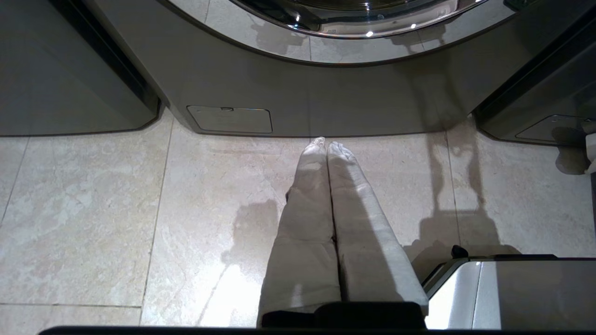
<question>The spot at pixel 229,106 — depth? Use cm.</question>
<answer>58 cm</answer>
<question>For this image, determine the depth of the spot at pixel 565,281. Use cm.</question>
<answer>41 cm</answer>
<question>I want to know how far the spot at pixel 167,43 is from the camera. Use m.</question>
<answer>0.41 m</answer>
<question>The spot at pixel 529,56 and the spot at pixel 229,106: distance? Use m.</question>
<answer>0.50 m</answer>
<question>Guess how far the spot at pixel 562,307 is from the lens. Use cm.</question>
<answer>41 cm</answer>
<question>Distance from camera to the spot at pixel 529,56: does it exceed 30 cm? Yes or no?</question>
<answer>yes</answer>
